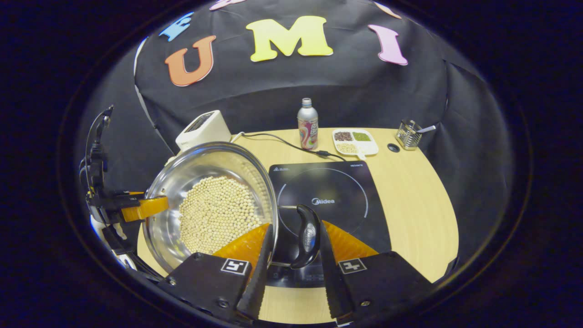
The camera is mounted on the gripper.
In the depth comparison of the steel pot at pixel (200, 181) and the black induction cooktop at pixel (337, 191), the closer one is the steel pot.
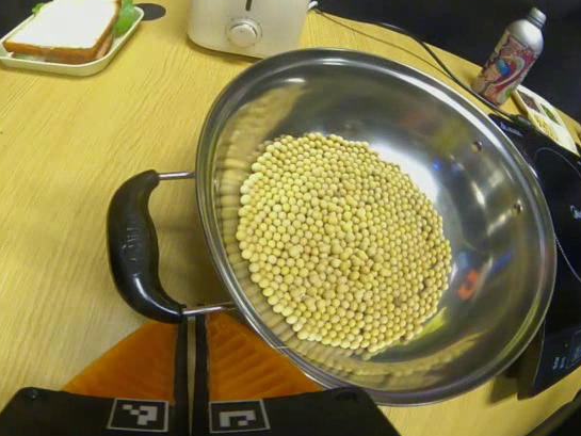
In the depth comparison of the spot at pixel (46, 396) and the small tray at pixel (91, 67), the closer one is the spot at pixel (46, 396).
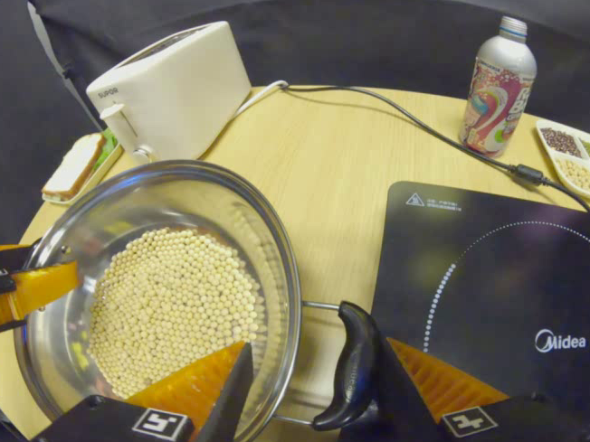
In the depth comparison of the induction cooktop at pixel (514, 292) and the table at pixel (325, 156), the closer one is the induction cooktop.
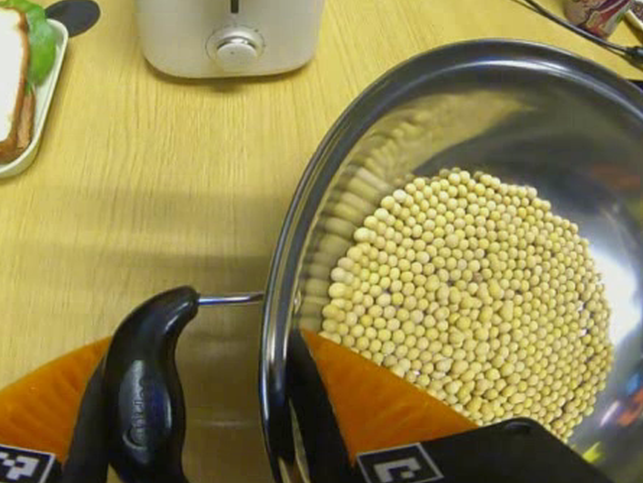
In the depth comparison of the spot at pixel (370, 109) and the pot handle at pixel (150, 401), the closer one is the pot handle at pixel (150, 401).
